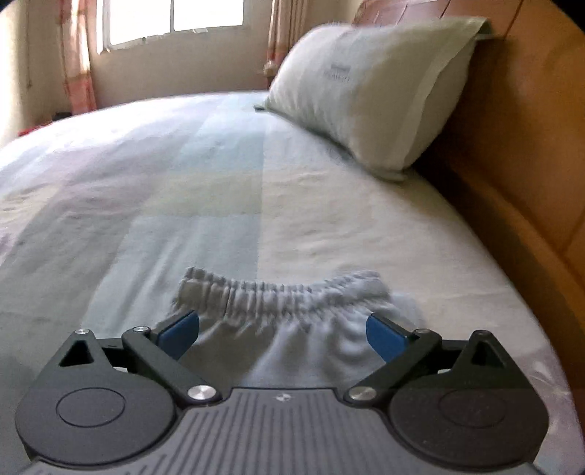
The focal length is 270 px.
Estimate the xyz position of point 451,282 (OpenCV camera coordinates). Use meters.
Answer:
(0.153, 0.028, 0.218)

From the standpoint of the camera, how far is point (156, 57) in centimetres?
161.6

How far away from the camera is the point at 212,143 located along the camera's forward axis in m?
0.458

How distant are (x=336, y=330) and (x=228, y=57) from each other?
226.3 cm

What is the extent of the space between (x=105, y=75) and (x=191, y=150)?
2.277 m

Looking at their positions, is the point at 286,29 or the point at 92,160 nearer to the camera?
the point at 92,160

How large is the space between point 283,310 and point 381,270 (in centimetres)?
11.9

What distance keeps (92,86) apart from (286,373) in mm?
2721

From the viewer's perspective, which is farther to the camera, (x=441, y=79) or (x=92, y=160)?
(x=92, y=160)

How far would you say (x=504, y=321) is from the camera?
18.1 centimetres

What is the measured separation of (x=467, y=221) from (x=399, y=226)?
145mm

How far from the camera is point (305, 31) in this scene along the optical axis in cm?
155.4

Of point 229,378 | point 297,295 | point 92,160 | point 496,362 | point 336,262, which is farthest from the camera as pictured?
point 92,160

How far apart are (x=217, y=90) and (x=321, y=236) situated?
211.4cm

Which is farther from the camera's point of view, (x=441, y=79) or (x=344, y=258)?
(x=441, y=79)

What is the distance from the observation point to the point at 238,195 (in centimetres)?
31.6

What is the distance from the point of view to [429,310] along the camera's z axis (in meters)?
0.194

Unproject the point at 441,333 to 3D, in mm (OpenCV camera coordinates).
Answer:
(119, 62, 177)

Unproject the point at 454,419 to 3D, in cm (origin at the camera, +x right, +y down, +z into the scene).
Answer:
(3.7, 3.6, 4.2)

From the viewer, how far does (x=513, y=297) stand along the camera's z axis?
0.662 feet

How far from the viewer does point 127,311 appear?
0.596 feet

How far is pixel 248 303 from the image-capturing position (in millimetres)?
147

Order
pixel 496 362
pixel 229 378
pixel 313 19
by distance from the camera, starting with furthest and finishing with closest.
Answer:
pixel 313 19, pixel 229 378, pixel 496 362
